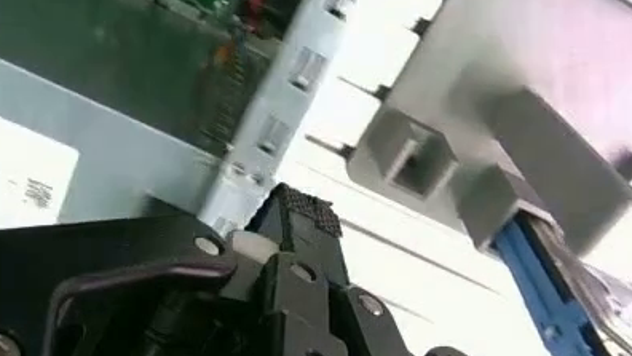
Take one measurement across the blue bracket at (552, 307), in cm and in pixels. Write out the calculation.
Physical span ≈ 1.8 cm
Opposite edges: (531, 319), (567, 300)
Span in pixels = √((567 − 531)² + (319 − 300)²) = 41 px
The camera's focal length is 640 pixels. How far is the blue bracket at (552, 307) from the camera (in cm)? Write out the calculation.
Distance = focal length × physical span / span in pixels = 640 × 1.8 / 41 = 28.1 cm
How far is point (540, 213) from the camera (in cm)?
33.8
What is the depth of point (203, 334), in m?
0.115
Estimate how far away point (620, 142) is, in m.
0.352
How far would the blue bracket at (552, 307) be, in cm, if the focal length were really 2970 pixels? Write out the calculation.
Distance = focal length × physical span / span in pixels = 2970 × 1.8 / 41 = 130.4 cm
